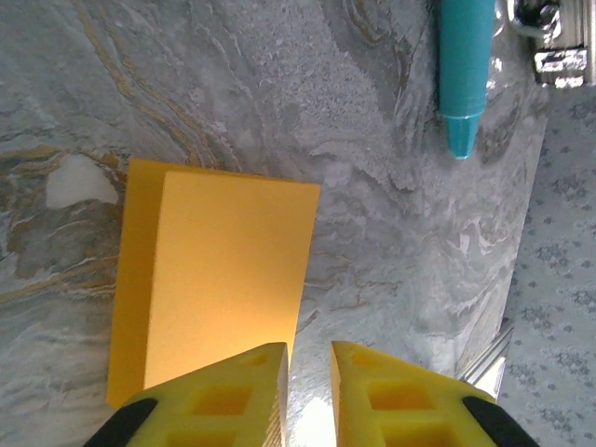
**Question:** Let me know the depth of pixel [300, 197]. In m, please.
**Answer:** 0.166 meters

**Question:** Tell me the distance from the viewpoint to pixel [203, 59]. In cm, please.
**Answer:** 14.0 centimeters

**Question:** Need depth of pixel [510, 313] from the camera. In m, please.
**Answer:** 0.662 meters

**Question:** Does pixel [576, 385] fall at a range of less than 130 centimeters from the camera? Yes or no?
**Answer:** Yes

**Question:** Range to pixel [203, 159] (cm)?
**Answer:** 15.1 centimeters

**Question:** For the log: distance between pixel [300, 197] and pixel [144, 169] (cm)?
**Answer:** 7.0 centimeters

